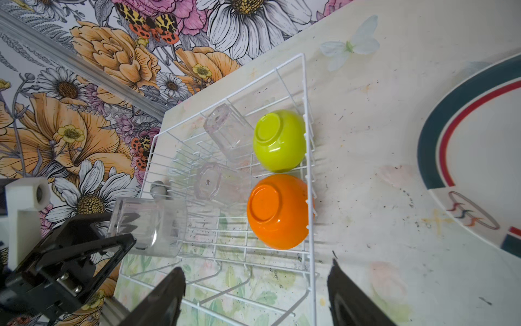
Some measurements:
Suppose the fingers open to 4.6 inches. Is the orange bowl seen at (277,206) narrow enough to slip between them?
yes
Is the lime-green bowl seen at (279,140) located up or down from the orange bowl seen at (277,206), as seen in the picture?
up
